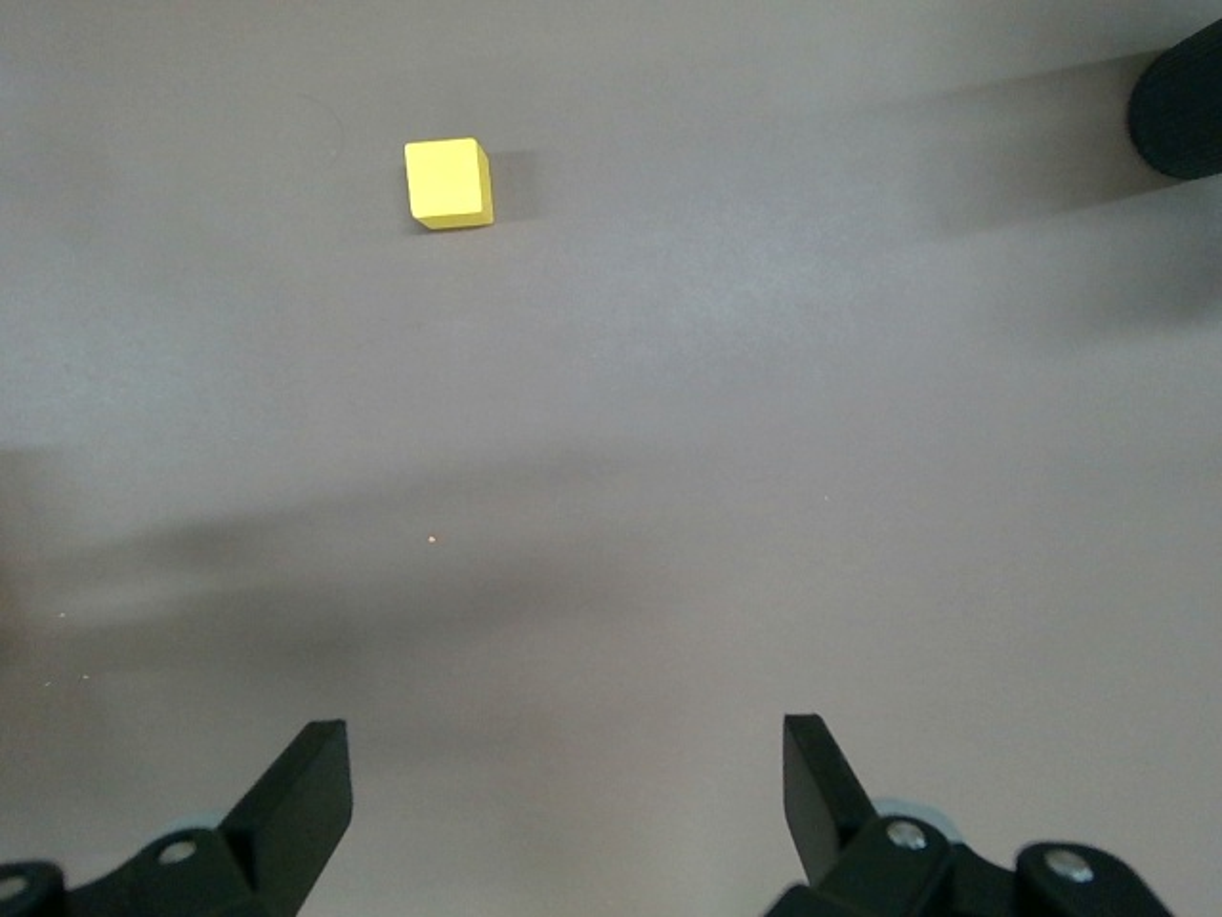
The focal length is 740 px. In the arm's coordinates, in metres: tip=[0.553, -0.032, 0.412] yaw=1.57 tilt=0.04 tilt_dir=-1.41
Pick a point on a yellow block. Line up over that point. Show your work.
Yellow block: at (447, 170)
Going straight down, the gripper lands at: (616, 472)
Error right in the image ≈ -0.109 m
Error up in the image ≈ 0.215 m
Image right, in the arm's axes = (cos(yaw), sin(yaw)) = (cos(1.57), sin(1.57)) = (0.001, 1.000)
Image up, in the arm's axes = (-sin(yaw), cos(yaw)) = (-1.000, 0.001)
Move = error right × image right + error up × image up = -0.109 × (0.001, 1.000) + 0.215 × (-1.000, 0.001) = (-0.215, -0.109) m
Goal = tip + move = (0.553, -0.032) + (-0.215, -0.109) = (0.338, -0.141) m
Distance to move = √((-0.215)² + (-0.109)²) = 0.241 m
Lined up before moving (within 0.02 m)? 0.241 ≥ 0.02, so no
